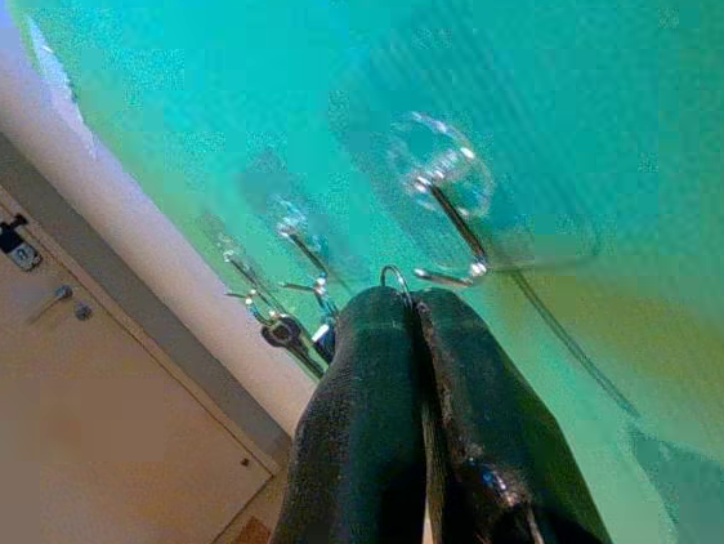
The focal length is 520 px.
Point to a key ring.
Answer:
[397,275]

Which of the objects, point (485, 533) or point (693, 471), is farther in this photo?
point (693, 471)

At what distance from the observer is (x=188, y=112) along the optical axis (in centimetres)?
19.3

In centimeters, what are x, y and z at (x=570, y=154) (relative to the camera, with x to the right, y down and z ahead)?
(3.4, -1.9, 8.5)

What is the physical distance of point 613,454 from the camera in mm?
143

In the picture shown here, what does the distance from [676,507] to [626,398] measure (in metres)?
0.046

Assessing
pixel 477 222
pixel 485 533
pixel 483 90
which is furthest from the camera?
pixel 477 222

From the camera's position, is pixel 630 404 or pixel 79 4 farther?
pixel 79 4

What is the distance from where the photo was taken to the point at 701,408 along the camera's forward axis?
0.346 feet

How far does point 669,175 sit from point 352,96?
6.4 centimetres

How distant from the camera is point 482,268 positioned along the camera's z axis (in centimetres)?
12.2

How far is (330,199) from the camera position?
0.505 ft

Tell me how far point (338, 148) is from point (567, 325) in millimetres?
69

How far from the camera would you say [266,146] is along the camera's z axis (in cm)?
16.2

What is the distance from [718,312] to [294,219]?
5.28 inches

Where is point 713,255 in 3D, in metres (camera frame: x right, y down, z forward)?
(0.054, -0.002, 0.079)

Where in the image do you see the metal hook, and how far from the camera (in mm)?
(459, 218), 114 mm

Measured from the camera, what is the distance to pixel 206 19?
134 millimetres

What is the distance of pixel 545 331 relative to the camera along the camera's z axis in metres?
0.123
